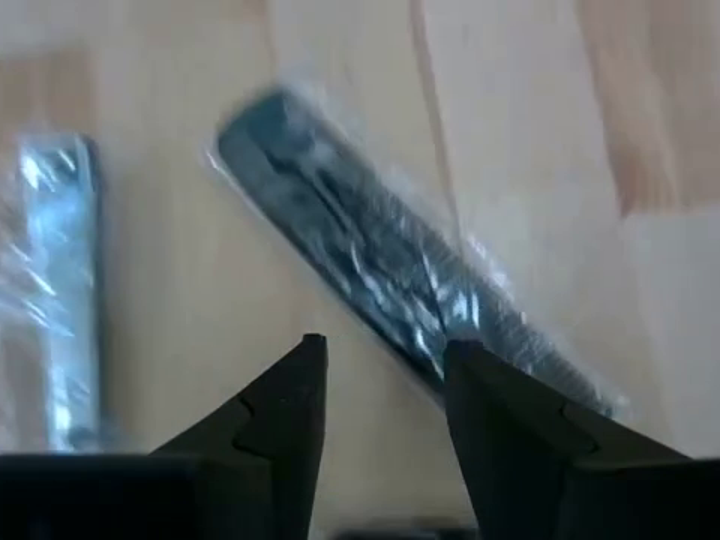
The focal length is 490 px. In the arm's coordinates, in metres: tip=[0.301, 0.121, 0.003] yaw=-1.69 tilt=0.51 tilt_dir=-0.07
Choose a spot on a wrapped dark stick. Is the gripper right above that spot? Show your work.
Wrapped dark stick: pixel (407, 302)
Going straight down, the gripper lands at: (382, 354)
Error right in the image ≈ 0.006 m
Error up in the image ≈ 0.014 m
Image right, in the arm's axes = (cos(yaw), sin(yaw)) = (cos(-1.69), sin(-1.69)) = (-0.119, -0.993)
Image up, in the arm's axes = (-sin(yaw), cos(yaw)) = (0.993, -0.119)
Move = error right × image right + error up × image up = 0.006 × (-0.119, -0.993) + 0.014 × (0.993, -0.119) = (0.013, -0.008) m
Goal = tip + move = (0.301, 0.121) + (0.013, -0.008) = (0.314, 0.113) m
Length of the move = √(0.013² + (-0.008)²) = 0.015 m
Lined up (within 0.02 m)? 0.015 < 0.02, so yes
